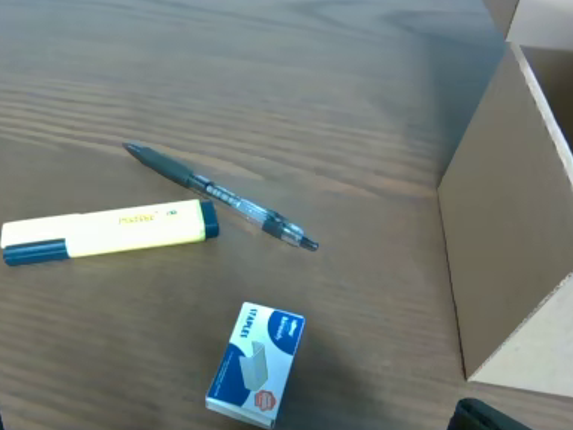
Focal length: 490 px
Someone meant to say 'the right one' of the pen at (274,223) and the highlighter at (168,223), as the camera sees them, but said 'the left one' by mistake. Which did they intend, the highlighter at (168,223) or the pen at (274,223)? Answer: the pen
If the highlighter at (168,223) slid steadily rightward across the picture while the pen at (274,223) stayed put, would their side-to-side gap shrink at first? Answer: yes
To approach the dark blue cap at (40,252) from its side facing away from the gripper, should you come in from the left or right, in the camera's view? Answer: left
